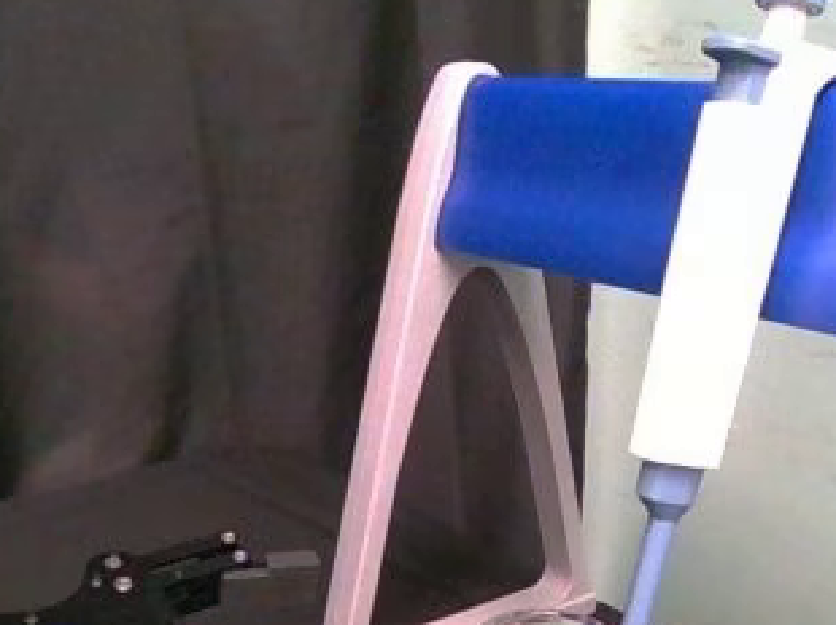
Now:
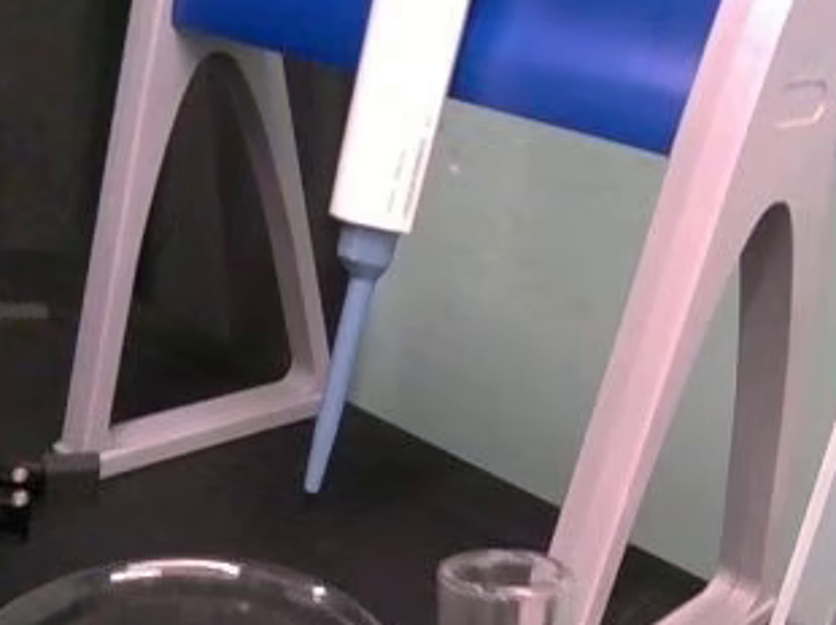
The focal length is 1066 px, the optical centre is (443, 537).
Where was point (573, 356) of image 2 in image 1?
[831, 529]
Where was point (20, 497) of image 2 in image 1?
out of view
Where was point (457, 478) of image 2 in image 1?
out of view
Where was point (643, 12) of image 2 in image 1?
out of view
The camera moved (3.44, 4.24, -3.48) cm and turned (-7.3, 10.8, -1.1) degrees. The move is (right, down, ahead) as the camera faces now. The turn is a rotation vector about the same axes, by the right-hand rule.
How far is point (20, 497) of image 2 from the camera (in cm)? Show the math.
Same point in image 1: out of view, so can't triangulate
Depth ≈ 33.8 cm
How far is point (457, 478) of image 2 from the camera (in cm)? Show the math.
Same point in image 1: out of view, so can't triangulate
Depth ≈ 57.0 cm
